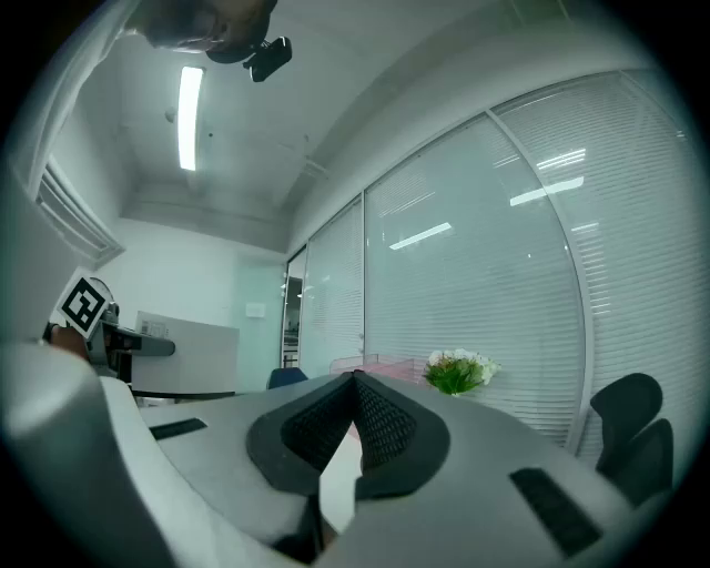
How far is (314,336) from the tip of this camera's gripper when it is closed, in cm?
159.3

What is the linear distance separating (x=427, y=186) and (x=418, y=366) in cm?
100.7

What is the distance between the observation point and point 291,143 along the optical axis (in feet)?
6.156

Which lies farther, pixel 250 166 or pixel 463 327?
pixel 250 166

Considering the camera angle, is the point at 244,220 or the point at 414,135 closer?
the point at 414,135

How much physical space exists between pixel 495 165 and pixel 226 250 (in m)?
3.232

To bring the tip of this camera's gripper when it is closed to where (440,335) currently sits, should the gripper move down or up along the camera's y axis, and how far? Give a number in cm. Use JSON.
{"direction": "down", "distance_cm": 18.9}

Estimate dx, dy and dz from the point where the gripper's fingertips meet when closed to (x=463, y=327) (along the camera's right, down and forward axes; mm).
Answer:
(463, 139, 522)

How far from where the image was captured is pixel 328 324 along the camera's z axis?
55.62 inches

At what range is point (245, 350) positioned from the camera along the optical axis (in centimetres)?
213.1

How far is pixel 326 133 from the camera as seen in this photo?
1.782 m

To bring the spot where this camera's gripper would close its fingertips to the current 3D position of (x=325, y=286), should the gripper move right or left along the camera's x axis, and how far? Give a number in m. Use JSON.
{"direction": "left", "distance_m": 0.283}

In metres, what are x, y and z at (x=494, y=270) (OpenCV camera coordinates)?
(0.565, -0.051, 0.569)

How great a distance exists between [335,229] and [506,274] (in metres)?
1.527

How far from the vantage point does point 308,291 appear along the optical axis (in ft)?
6.192

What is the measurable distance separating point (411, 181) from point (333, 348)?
4.509 ft

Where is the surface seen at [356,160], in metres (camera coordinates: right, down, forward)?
(0.011, -1.406, 1.675)

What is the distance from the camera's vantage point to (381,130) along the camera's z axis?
1437 millimetres

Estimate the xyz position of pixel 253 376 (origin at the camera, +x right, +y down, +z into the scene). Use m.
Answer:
(-1.538, 1.416, 2.100)

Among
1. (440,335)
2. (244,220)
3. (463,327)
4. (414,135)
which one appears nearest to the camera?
(463,327)

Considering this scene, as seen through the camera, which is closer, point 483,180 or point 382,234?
point 483,180

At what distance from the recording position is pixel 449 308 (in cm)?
69.3

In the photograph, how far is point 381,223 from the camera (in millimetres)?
1170

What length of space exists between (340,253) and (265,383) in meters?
2.306

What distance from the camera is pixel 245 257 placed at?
2438 millimetres

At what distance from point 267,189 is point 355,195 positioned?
2.173 meters

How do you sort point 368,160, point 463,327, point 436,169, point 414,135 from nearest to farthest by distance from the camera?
1. point 463,327
2. point 436,169
3. point 414,135
4. point 368,160
